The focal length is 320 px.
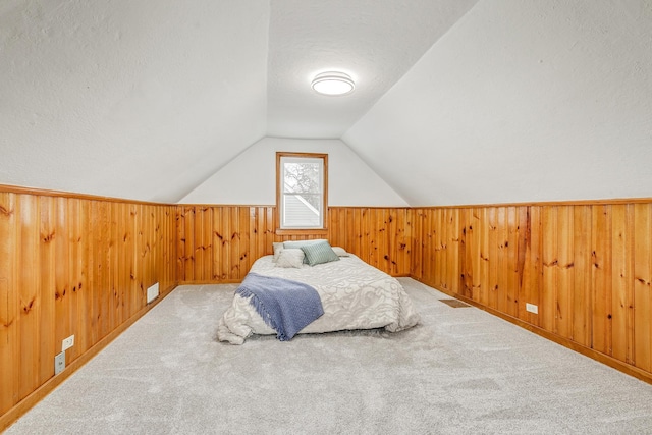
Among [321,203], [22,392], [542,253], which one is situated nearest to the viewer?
[22,392]

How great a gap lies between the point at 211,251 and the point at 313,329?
2356 mm

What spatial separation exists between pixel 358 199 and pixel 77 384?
370 cm

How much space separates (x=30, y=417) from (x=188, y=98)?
188 cm

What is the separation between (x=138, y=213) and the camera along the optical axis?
306 centimetres

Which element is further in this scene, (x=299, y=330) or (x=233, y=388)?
(x=299, y=330)

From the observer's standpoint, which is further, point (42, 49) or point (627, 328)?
point (627, 328)

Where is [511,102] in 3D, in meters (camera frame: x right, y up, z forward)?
(1.15, 0.71, 1.95)

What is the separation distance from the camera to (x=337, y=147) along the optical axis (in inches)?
184

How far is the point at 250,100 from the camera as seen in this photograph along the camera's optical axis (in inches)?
109

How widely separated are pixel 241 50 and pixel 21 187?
136 centimetres

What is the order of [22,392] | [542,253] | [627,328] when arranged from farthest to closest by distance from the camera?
[542,253] > [627,328] > [22,392]

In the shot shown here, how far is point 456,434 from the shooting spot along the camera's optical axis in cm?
143

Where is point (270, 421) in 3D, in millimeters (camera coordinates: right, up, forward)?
(-268, -985, 1527)

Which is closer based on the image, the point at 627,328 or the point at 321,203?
the point at 627,328

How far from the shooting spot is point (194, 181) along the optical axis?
393 centimetres

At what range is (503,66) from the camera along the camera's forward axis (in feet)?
5.83

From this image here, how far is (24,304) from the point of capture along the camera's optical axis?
1.62 m

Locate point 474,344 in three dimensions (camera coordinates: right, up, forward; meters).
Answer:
(1.12, -0.96, 2.39)

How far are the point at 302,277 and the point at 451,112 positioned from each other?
75.1 inches

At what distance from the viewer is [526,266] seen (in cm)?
280

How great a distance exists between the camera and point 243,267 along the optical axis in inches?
174

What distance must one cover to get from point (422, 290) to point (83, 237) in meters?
3.54
